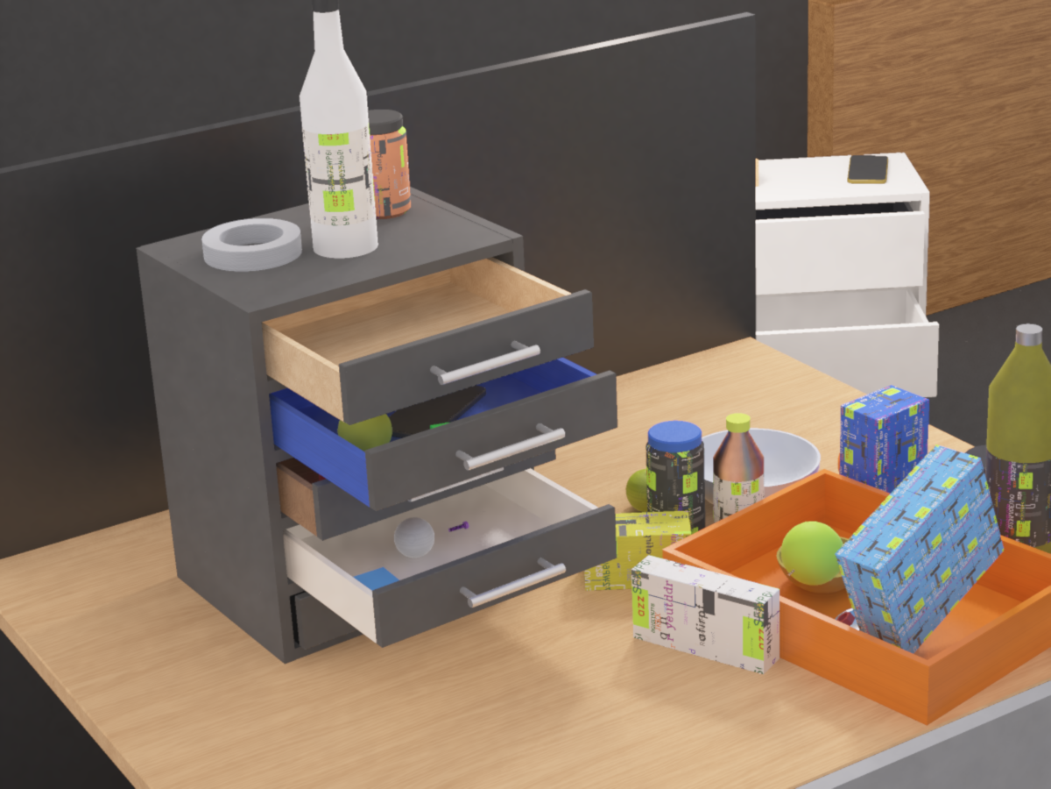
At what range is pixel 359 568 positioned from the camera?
8.427ft

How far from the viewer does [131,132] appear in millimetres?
5556

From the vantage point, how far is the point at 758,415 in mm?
3160

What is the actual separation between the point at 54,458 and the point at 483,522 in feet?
1.958

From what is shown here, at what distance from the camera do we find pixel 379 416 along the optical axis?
242.4 centimetres

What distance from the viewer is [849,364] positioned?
3830mm

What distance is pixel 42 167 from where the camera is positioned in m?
2.713

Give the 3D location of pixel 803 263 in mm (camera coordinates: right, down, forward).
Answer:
(496, -234, 3905)

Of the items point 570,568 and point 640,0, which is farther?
point 640,0

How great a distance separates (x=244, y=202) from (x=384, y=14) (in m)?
2.667

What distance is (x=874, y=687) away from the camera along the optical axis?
2.438m

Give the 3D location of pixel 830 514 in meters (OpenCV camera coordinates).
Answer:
(0.394, 0.154, 2.824)

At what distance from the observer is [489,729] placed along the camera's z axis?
242.8 centimetres

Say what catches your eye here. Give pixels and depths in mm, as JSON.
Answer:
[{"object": "jar", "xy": [676, 471], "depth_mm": 2748}, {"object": "ball", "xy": [414, 537], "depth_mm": 2558}]

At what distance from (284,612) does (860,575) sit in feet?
2.191

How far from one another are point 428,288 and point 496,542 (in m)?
0.323

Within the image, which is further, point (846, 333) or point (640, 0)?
point (640, 0)
